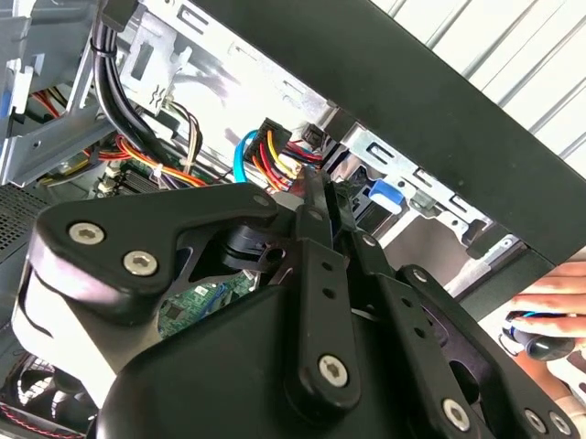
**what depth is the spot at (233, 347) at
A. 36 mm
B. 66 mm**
B. 66 mm

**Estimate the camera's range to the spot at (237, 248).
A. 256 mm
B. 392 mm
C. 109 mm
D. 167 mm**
C. 109 mm

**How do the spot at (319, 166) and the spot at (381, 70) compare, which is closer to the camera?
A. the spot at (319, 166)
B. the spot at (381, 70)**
B. the spot at (381, 70)

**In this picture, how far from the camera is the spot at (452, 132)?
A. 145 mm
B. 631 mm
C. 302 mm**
A. 145 mm

